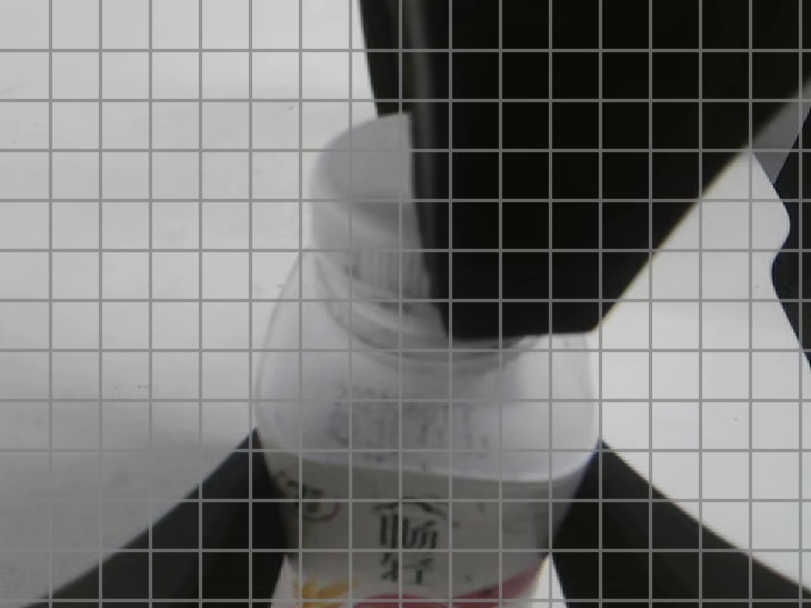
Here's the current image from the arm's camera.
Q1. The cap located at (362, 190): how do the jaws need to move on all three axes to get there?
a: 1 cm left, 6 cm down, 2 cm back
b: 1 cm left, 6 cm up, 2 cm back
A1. b: 1 cm left, 6 cm up, 2 cm back

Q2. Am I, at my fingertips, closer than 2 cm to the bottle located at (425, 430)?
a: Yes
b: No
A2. b: No

